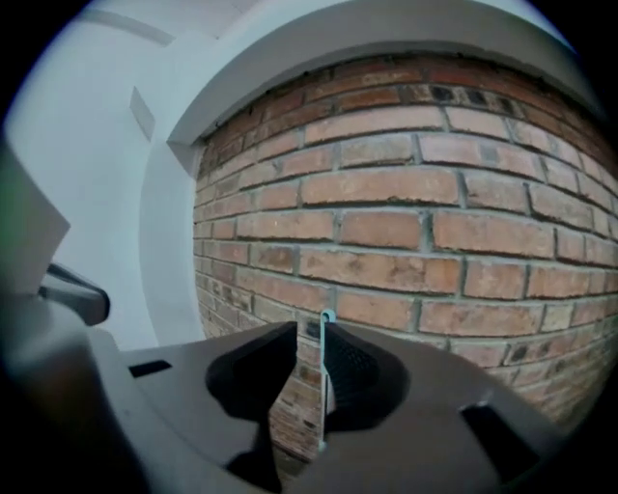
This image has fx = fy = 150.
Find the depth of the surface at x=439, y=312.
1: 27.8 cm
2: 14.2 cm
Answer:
2
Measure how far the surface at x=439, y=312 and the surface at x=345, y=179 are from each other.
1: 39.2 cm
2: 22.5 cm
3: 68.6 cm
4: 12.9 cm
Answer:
2
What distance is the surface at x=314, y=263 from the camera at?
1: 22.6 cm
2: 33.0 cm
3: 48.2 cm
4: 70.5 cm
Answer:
1
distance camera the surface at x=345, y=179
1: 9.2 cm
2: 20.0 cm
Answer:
2
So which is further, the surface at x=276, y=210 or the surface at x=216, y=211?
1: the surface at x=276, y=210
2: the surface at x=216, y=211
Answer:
2
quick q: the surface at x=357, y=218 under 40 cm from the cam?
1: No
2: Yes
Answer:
2
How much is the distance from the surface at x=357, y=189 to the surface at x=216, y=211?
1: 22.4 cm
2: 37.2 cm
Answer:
2
